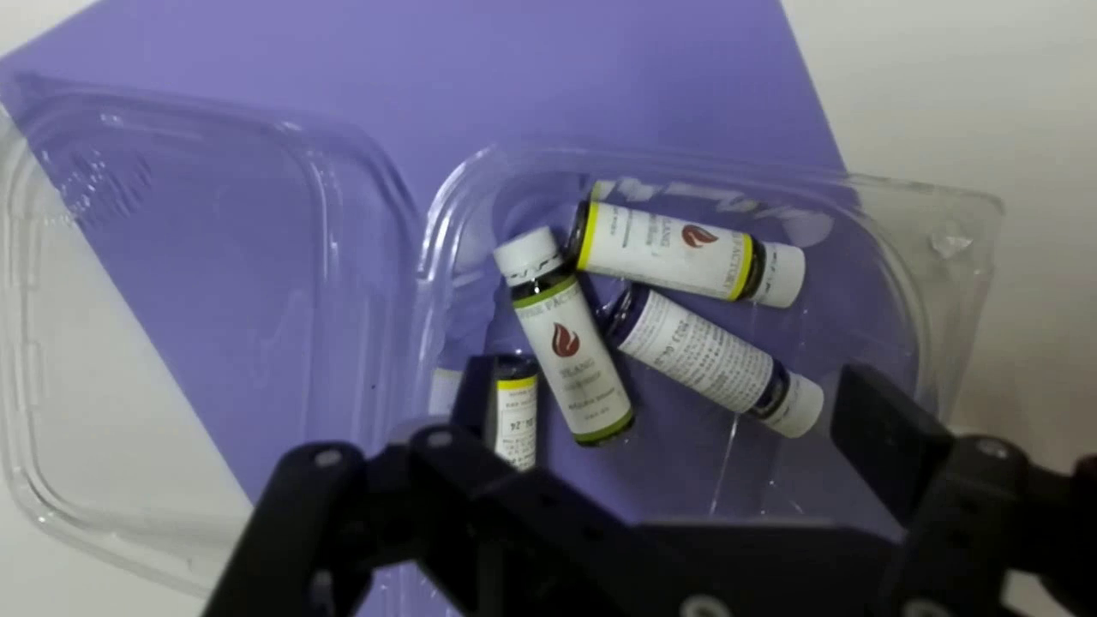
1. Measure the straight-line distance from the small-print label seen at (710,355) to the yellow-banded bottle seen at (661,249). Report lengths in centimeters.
4
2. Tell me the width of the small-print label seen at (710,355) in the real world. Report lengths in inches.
1
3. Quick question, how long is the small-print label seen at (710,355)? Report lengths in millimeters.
51
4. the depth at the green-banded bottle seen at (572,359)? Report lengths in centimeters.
22
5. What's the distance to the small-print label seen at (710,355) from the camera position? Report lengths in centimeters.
22
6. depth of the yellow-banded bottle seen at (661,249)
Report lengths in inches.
8
